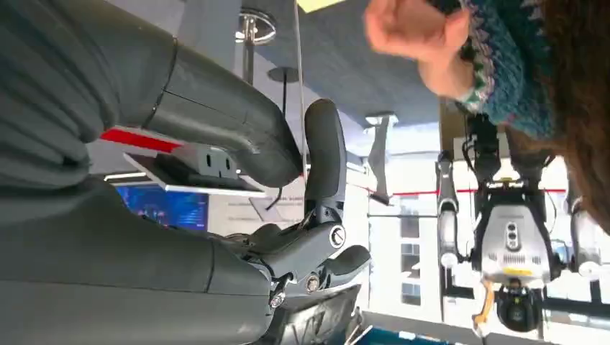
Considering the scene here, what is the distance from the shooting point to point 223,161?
1241 mm

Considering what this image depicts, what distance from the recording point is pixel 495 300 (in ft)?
5.20

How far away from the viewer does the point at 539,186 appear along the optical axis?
4.913 feet

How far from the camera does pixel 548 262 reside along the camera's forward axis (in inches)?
52.47
